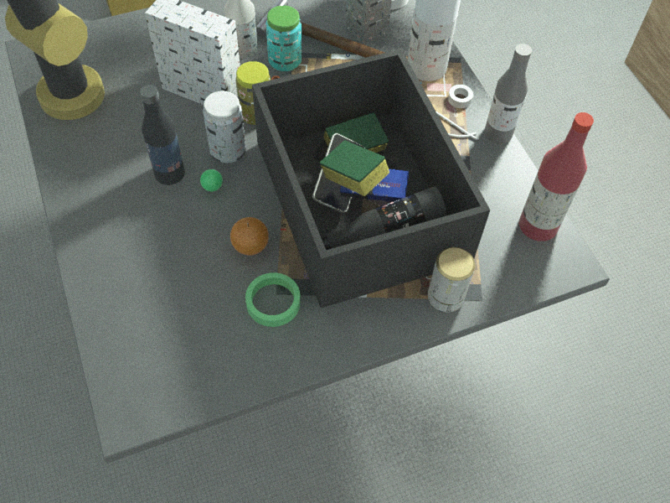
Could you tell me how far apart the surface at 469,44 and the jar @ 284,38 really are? ~1.33m.
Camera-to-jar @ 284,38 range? ~1.62m.
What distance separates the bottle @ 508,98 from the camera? ~1.50m.
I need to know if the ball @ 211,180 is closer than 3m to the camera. Yes.
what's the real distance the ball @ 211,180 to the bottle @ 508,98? ~0.59m.
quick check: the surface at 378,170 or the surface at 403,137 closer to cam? The surface at 378,170.
